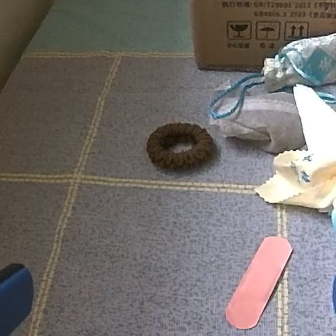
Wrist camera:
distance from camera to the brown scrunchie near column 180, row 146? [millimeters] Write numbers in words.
three hundred forty-seven millimetres
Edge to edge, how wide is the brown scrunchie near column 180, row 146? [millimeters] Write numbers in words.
forty-nine millimetres
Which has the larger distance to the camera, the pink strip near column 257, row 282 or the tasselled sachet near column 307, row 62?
the tasselled sachet
